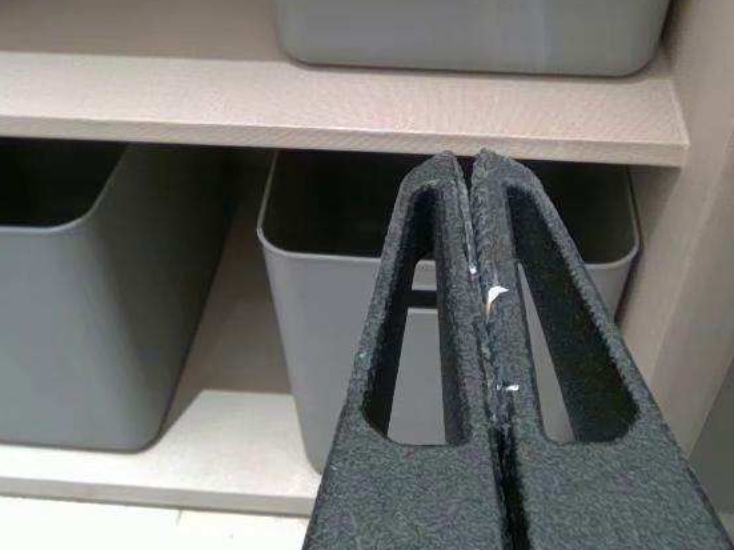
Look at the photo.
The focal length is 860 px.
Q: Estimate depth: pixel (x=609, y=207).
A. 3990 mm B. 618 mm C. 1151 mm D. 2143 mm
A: B.
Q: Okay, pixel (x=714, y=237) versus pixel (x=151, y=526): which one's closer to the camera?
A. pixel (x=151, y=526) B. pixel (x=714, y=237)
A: B.
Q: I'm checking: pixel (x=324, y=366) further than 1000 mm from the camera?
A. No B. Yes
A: A.
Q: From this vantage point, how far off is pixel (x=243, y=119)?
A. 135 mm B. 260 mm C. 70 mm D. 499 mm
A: D.
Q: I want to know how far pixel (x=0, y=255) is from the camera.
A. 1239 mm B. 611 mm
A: B.
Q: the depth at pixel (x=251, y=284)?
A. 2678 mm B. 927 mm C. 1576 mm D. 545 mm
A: B.
